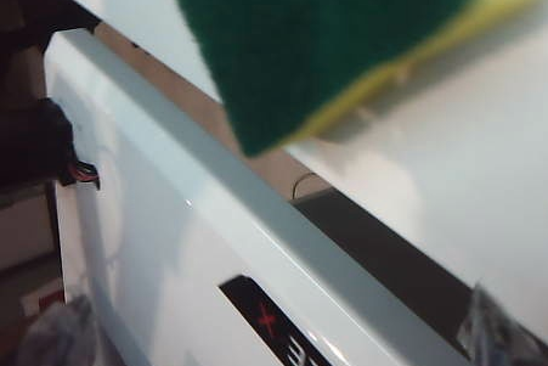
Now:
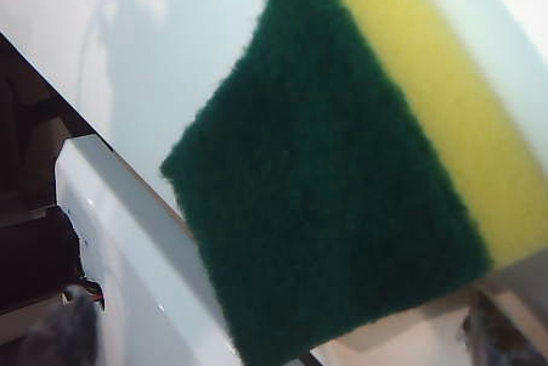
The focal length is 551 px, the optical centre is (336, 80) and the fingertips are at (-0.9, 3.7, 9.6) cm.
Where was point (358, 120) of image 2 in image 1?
out of view
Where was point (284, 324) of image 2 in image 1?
[281, 101]
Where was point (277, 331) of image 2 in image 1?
[274, 108]
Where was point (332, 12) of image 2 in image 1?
out of view
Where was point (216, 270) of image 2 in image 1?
[217, 65]
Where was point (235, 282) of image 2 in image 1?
[234, 74]
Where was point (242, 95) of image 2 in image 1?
out of view
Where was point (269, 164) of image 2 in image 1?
out of view
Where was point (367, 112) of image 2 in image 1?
out of view
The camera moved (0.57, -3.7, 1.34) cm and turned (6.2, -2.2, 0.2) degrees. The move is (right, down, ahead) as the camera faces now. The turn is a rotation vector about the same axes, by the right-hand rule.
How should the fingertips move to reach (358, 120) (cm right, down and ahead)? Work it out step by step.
In image 1: out of view, so can't triangulate
Depth: about 10.5 cm
Right of the camera = (x - centre x) * depth / focal length = (358 - 336) * 10.5 / 551 = 0.4 cm
Down from the camera = (y - centre y) * depth / focal length = (120 - 80) * 10.5 / 551 = 0.8 cm
Offset = (right, down, depth) - fingertips = (0.4, 0.8, 10.5) - (-0.9, 3.7, 9.6) = (1.3, -2.9, 0.9) cm
Between the fingers? no
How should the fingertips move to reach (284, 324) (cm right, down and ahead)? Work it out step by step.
In image 1: (281, 101)
Lens distortion: small
Corrected for the turn = (281, 101) rotated by (-6.2, 2.2, -0.2) degrees = (302, 161)
Disparity in y = 161 - 324 = -163 px
Pixels from centre = 161 - 80 = 81 px
Depth = (focal length * move down - pixels from centre * move ahead) / disparity = (551 * (-3.7) - 81 * 1.34) / (-163) = (-2038.7 - 108.54) / (-163) = -2147.24 / (-163) = 13.2 cm
Right of the camera = (x - centre x) * depth / focal length = (284 - 336) * 13.2 / 551 = -1.2 cm
Down from the camera = (y - centre y) * depth / focal length = (324 - 80) * 13.2 / 551 = 5.8 cm
Offset = (right, down, depth) - fingertips = (-1.2, 5.8, 13.2) - (-0.9, 3.7, 9.6) = (-0.3, 2.1, 3.6) cm
Between the fingers? no
